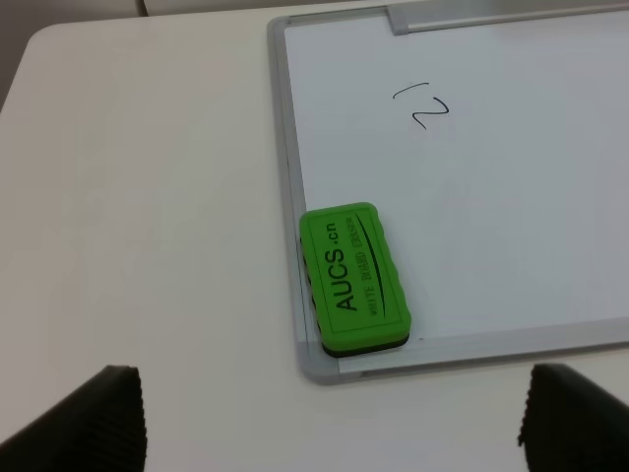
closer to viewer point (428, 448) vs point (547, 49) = point (428, 448)
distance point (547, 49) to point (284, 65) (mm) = 238
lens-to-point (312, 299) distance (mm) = 387
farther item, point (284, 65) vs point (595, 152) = point (284, 65)
